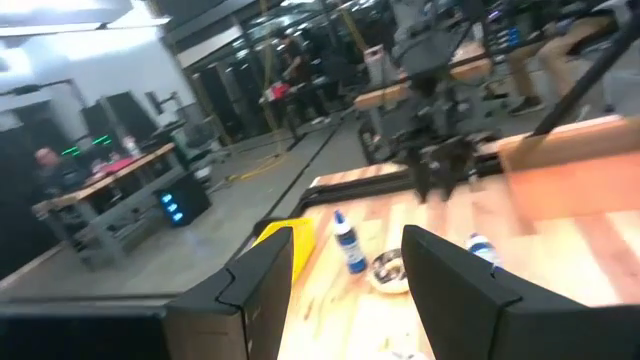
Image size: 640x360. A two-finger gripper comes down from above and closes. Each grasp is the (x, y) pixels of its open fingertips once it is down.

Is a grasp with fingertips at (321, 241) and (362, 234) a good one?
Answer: No

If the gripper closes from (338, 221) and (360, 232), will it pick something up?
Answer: Yes

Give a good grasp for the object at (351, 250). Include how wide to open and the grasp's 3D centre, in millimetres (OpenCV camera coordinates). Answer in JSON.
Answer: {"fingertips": [[324, 233], [363, 225]], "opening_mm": 70, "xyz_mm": [37, 78, 543]}

